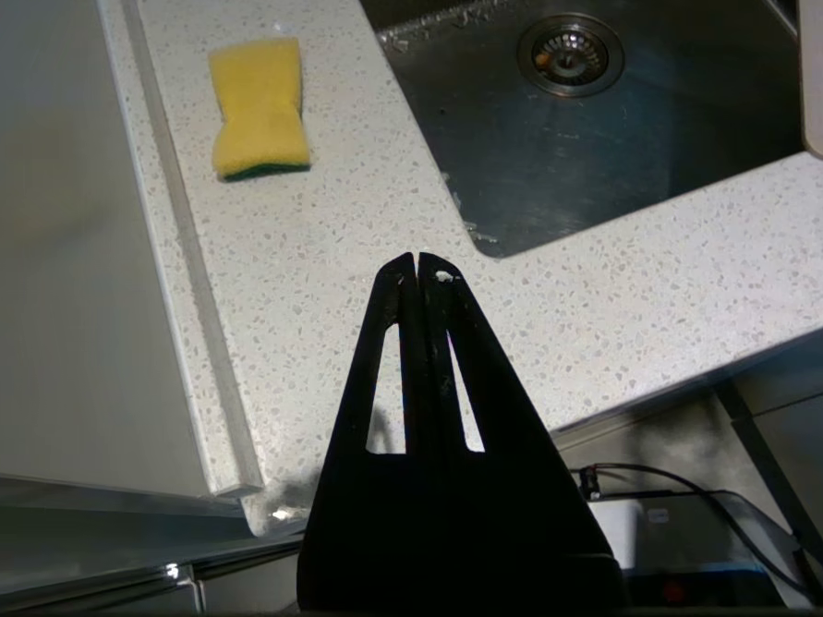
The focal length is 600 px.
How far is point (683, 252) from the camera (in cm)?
34.6
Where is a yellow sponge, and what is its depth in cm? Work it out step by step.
Pixel: (255, 68)
Endpoints: (222, 111), (300, 104)
Size in the image = √((300 - 222)² + (111 - 104)²) = 78 px
Real size ≈ 4.8 cm
Distance = focal length × real size / size in the image = 600 × 4.8 / 78 = 36.9 cm
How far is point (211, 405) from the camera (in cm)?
28.3
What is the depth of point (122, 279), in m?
0.255
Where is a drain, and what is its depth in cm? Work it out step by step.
Pixel: (572, 50)
Endpoints: (518, 55), (623, 55)
Size in the image = 623 - 518 = 105 px
Real size ≈ 11.7 cm
Distance = focal length × real size / size in the image = 600 × 11.7 / 105 = 66.9 cm
